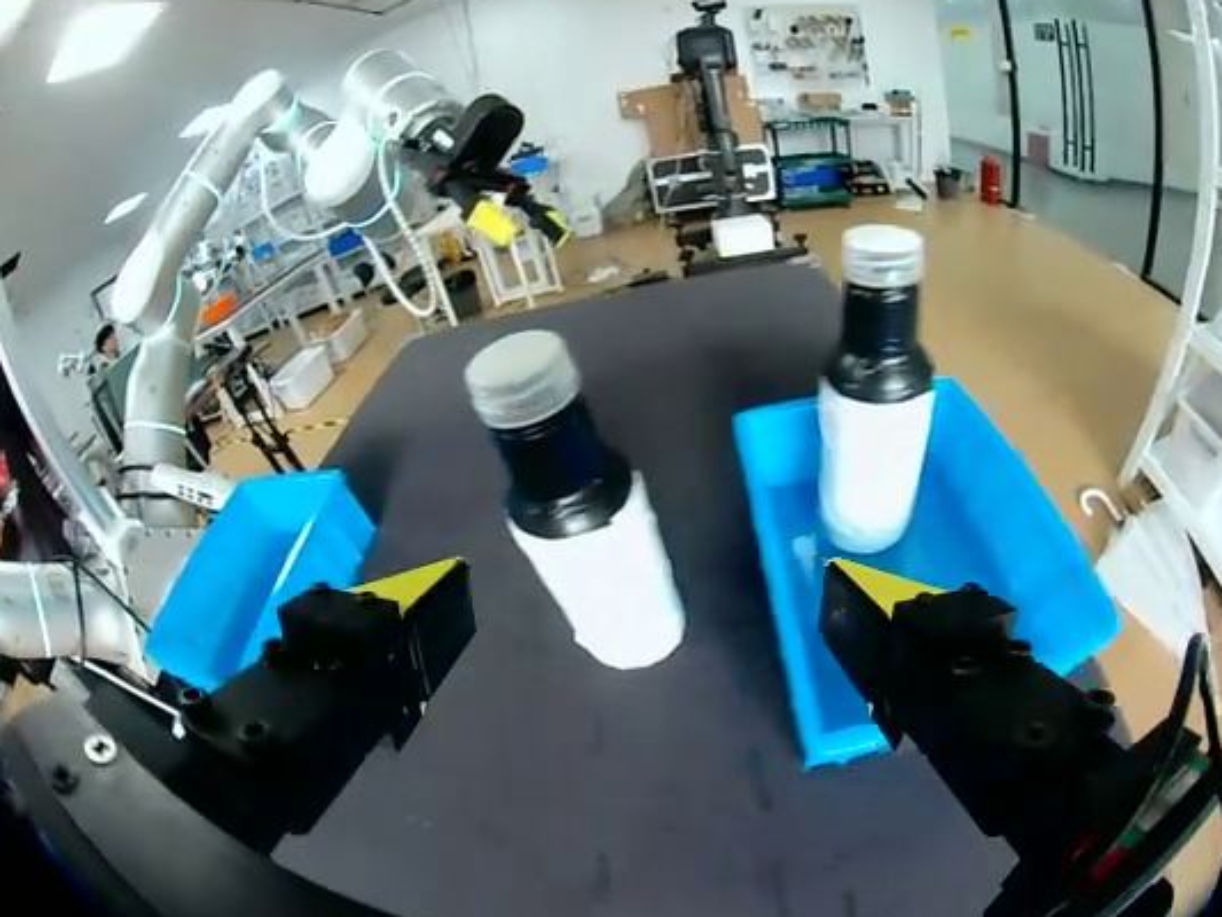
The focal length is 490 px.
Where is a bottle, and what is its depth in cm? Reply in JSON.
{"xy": [581, 516], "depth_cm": 18.9}
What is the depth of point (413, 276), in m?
2.430
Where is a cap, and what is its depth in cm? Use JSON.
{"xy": [523, 379], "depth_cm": 16.1}
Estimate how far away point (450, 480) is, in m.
0.429
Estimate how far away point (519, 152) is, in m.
3.343
